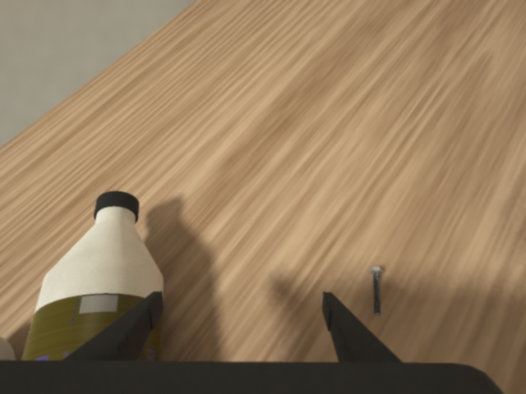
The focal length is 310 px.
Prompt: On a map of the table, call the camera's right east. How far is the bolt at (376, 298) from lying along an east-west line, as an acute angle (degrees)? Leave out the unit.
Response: 80

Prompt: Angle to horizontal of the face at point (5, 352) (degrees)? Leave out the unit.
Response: 81

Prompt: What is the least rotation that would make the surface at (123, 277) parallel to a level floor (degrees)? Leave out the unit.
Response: 52

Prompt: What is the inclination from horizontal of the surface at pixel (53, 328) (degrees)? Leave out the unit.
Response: 1

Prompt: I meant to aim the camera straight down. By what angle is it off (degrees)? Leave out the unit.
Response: 38

